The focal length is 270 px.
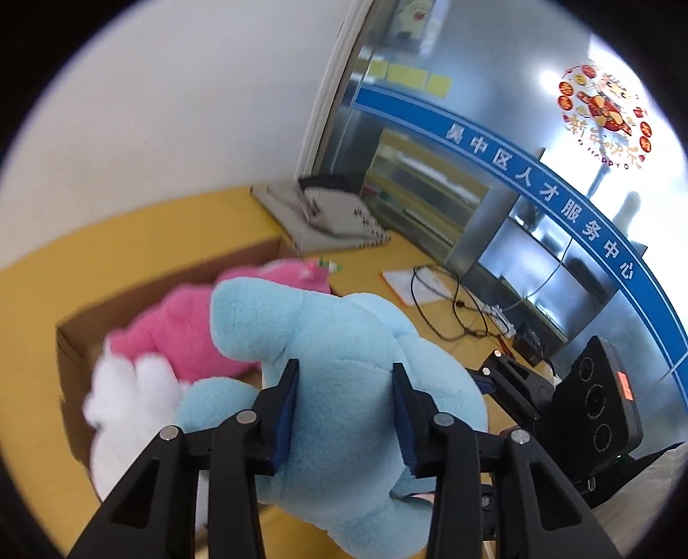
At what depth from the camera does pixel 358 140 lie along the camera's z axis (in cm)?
76.6

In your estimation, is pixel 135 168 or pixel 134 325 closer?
pixel 134 325

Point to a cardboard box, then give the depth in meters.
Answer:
[142, 297], 0.300 meters

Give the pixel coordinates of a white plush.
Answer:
(133, 404)

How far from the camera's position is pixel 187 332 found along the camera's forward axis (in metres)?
0.255

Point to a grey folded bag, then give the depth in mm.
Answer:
(331, 215), 663 mm

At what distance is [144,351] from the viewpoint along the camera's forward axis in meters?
0.260

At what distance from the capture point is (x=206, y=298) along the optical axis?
28.9 cm

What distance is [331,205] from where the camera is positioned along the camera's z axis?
0.690 meters

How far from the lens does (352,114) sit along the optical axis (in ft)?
2.380

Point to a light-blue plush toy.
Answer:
(344,357)

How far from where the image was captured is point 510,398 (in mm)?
198

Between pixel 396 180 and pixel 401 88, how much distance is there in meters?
0.303

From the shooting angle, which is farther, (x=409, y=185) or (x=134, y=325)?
(x=409, y=185)

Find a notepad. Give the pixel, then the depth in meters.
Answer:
[400, 284], 0.623 meters

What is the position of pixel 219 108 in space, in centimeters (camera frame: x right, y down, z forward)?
(-31.4, -48.0, 48.4)

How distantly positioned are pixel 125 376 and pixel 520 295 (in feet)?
2.915

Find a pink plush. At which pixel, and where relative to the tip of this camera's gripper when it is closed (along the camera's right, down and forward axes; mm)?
[184, 327], offset (-177, -4, 125)

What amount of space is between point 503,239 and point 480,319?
0.765 ft

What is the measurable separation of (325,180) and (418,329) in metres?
0.548

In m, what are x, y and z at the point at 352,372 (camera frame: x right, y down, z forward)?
(0.004, 0.032, 0.115)

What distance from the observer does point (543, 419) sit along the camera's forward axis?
0.513 ft

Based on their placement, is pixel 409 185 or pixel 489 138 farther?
pixel 409 185
